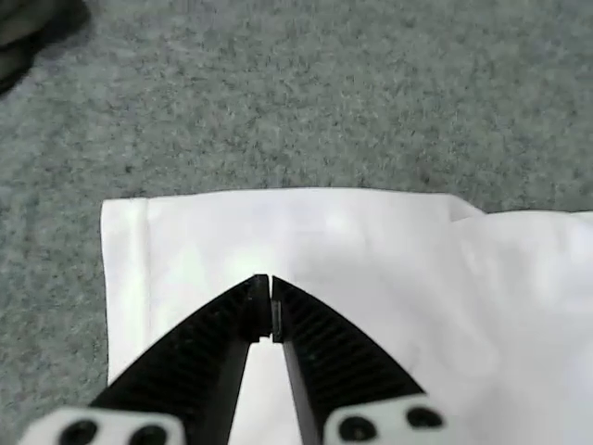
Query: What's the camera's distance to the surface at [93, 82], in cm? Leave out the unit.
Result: 21.7
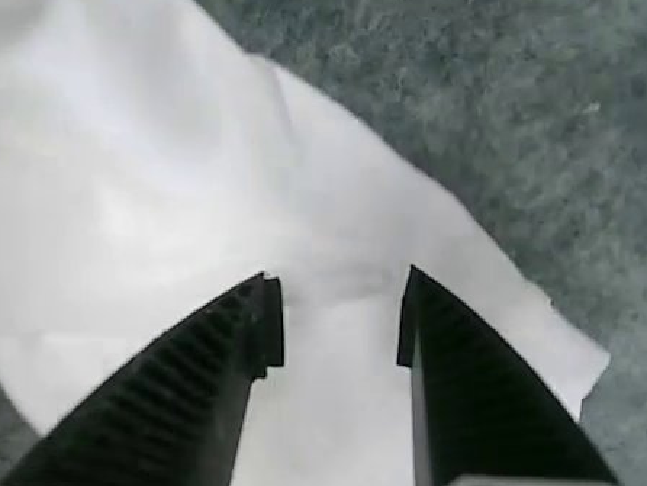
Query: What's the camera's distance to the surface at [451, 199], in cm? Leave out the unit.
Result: 14.8
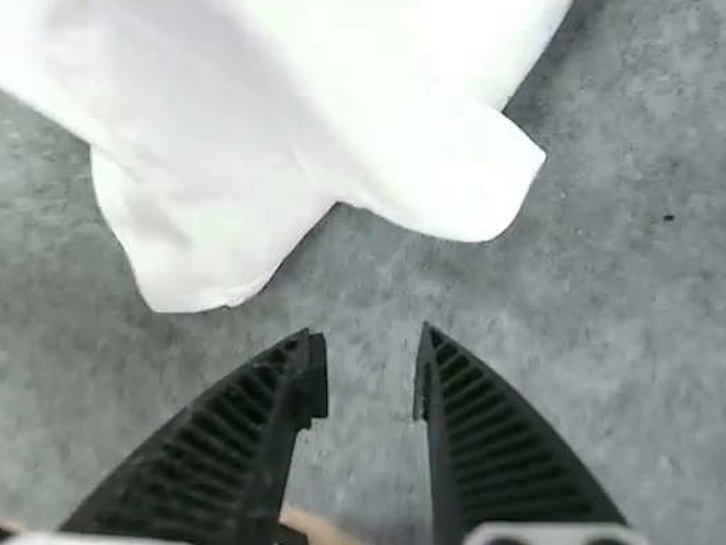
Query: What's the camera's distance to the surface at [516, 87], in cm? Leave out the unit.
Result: 18.0
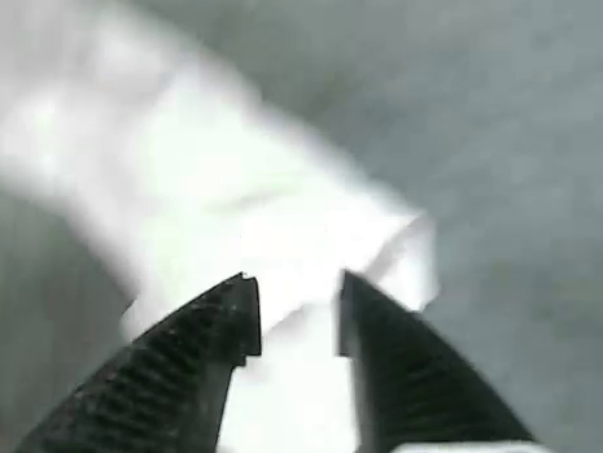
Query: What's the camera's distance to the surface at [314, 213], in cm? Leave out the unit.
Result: 28.5
